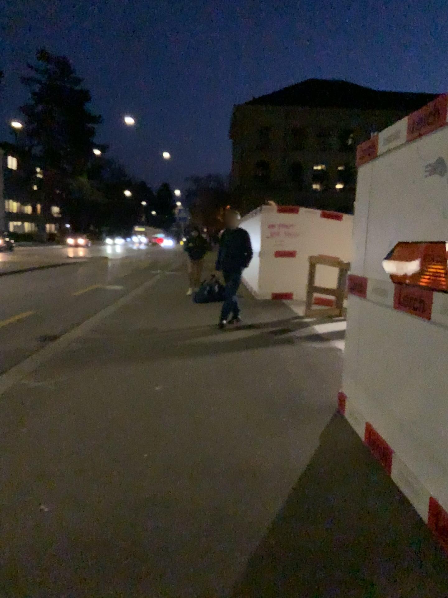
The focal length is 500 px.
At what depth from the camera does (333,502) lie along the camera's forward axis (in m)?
2.63

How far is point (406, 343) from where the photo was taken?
2.78m

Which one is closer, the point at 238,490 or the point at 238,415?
the point at 238,490

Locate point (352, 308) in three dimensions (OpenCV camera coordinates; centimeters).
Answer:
(95, 12, 368)

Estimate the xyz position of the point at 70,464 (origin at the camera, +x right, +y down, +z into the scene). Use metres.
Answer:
(-0.91, 1.03, 2.99)

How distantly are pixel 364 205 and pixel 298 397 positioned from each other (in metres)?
1.76

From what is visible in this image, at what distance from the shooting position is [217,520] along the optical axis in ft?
7.94

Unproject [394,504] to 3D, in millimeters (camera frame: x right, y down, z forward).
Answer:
(890, 1101, 2607)

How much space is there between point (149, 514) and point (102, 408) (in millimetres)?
1609

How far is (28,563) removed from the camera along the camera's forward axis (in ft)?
6.86

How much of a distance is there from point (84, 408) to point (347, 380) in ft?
6.72

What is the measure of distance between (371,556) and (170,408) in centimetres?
209

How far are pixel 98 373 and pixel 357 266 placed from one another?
2.77 metres

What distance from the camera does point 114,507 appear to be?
253 cm

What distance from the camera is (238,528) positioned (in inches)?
93.3

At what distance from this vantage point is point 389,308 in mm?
2963

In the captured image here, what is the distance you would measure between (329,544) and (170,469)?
104 centimetres

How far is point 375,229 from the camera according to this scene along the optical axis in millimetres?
3473

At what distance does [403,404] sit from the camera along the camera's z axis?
9.20 ft
